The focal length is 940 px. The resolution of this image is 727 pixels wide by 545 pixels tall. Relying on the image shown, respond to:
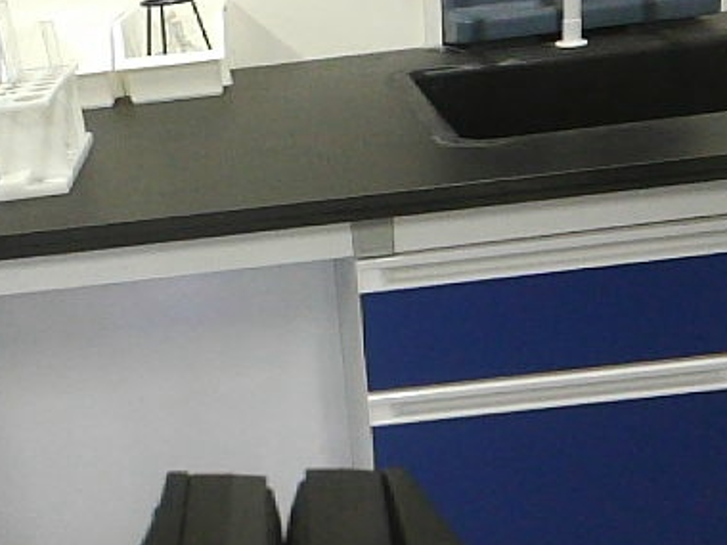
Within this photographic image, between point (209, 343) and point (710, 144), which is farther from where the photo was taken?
point (209, 343)

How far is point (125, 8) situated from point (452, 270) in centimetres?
85.5

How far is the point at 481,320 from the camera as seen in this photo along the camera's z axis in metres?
0.939

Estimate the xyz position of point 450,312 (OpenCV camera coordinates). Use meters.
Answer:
(0.084, 0.039, 0.933)

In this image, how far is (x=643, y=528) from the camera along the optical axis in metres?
1.042

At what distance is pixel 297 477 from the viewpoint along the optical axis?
1.415m

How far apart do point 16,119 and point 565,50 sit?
80.9 centimetres

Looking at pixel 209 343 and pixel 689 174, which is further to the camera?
pixel 209 343

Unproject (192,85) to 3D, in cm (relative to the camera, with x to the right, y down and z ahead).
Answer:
(-24.3, -26.7, 133.9)

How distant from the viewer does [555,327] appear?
3.116 ft

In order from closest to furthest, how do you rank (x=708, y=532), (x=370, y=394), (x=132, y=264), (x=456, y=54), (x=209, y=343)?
(x=132, y=264)
(x=370, y=394)
(x=708, y=532)
(x=209, y=343)
(x=456, y=54)

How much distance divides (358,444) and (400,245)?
13.18 inches

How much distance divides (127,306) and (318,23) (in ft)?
1.894

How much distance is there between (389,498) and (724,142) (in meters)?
0.887

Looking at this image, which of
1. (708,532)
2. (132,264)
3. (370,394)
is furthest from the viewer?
(708,532)

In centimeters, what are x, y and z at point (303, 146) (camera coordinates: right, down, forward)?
(-6.6, -13.9, 104.2)

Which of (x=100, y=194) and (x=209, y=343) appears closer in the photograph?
(x=100, y=194)

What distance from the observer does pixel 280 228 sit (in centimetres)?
86.6

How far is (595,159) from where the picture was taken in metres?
0.898

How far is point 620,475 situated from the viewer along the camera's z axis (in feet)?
3.329

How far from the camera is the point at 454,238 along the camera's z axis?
900 millimetres

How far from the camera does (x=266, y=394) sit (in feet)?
4.453

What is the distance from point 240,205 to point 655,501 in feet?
1.781
